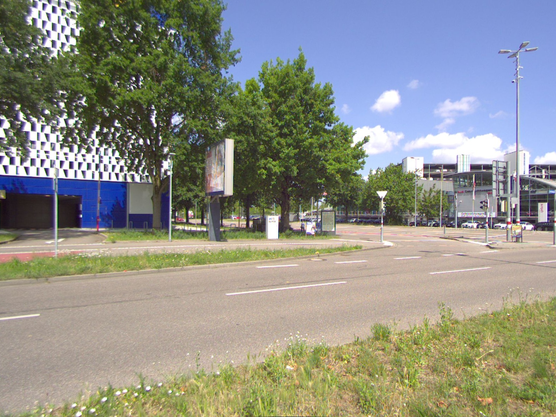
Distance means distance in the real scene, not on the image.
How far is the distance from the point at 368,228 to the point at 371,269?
37.0m

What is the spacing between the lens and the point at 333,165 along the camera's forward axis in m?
27.2

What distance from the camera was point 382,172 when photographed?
235ft

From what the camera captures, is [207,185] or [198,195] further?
[198,195]

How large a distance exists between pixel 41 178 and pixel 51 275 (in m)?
28.9

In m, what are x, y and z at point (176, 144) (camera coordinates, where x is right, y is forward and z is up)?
(-6.45, 22.12, 3.94)

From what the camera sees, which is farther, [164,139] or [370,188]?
[370,188]

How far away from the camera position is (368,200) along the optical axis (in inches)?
2752

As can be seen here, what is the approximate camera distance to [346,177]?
100 ft

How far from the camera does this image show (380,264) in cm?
1083

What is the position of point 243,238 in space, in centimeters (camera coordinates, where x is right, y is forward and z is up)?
(-207, 2079, -174)

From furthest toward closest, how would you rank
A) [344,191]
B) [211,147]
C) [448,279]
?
[344,191] > [211,147] > [448,279]

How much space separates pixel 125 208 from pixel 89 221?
742 cm

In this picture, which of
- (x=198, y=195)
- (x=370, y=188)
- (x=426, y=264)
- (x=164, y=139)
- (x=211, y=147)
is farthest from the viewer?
(x=370, y=188)

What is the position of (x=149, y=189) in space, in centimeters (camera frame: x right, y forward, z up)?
(-1117, 3045, 162)

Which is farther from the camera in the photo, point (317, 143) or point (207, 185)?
point (317, 143)

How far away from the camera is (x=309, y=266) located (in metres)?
10.7

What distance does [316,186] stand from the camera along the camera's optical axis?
30.3m

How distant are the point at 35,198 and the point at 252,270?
39132mm

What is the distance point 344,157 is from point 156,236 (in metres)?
16.6

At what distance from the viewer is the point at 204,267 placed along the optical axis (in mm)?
10293

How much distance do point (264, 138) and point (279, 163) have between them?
2140 millimetres

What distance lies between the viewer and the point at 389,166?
6916cm
